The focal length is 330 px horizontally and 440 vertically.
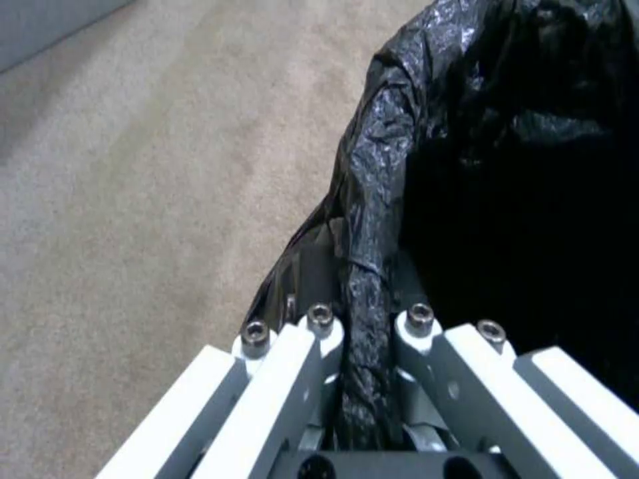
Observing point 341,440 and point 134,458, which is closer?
point 134,458

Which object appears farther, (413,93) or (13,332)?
(13,332)

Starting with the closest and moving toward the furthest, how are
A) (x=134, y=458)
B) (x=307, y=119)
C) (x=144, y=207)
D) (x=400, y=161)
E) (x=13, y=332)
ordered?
(x=134, y=458)
(x=400, y=161)
(x=13, y=332)
(x=144, y=207)
(x=307, y=119)

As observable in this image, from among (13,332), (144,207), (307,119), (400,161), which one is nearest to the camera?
(400,161)

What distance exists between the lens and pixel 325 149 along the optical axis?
0.635 m

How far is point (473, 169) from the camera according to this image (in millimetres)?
179

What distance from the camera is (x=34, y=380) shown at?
0.342 m

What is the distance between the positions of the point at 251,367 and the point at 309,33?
32.40 inches

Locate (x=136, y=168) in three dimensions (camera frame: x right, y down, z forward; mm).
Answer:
(-280, -81, 490)

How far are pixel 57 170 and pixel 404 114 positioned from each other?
1.702 feet

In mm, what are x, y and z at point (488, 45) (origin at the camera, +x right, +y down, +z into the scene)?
(77, -66, 147)

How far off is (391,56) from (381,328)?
0.085 meters

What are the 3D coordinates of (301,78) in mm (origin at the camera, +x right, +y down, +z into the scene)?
(-41, -266, 715)

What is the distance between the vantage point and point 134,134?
1.692 feet

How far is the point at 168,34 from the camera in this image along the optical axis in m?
0.645

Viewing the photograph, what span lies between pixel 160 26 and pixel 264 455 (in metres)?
0.753

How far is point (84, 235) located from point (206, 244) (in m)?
0.152

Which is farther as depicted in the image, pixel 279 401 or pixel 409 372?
pixel 409 372

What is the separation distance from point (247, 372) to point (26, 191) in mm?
506

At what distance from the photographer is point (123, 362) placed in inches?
14.70

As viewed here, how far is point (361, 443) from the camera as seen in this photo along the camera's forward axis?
8.7 cm

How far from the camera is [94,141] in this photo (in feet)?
1.604

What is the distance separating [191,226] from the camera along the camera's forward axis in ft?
1.563
